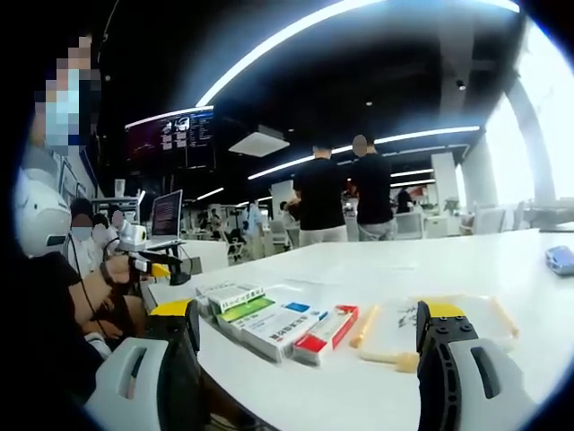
Estimate the distance from the camera to point (445, 314). Answer in a sentence.

The camera is separated from point (445, 314) by 0.2 feet.

Give me the range from the camera to point (336, 212). Answer in a sentence.

In this image, the depth of point (336, 212) is roughly 5.5 feet.

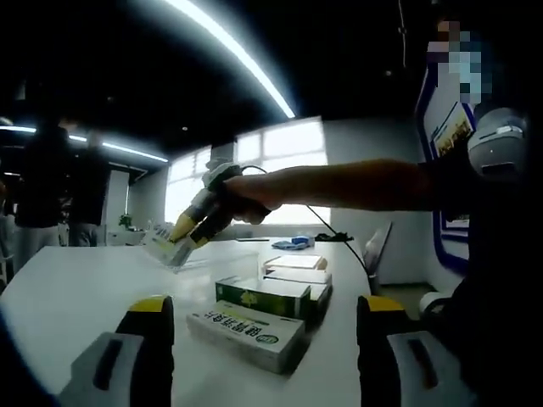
Estimate the distance from the camera to point (169, 200). Answer in a sentence.

The camera is separated from point (169, 200) by 14.9 feet.

Give me the range from the camera to point (114, 219). Answer in a sentence.

In this image, the depth of point (114, 219) is roughly 13.6 feet.

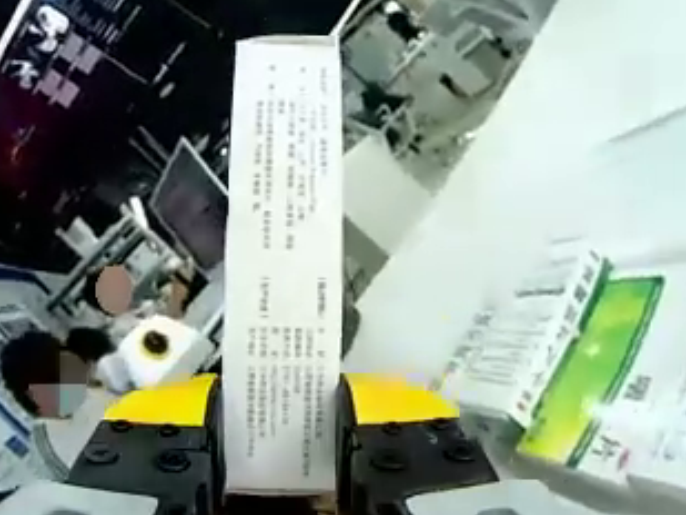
Estimate the distance from the camera to point (376, 507). Answer in a sentence.

The camera is separated from point (376, 507) by 0.2 feet.

Give me the range from the camera to point (247, 211). Answer in a sentence.

In this image, the depth of point (247, 211) is roughly 0.4 feet.

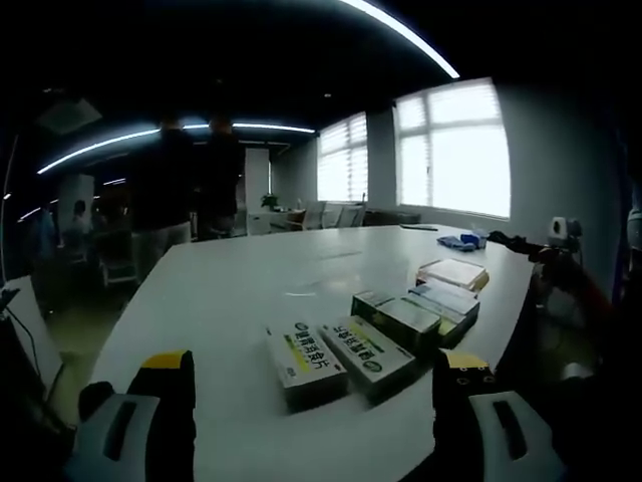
Estimate the distance from the camera to point (256, 202). Answer in a sentence.

The camera is separated from point (256, 202) by 19.8 feet.

Give me the range from the camera to point (478, 189). Answer in a sentence.

In this image, the depth of point (478, 189) is roughly 6.3 feet.

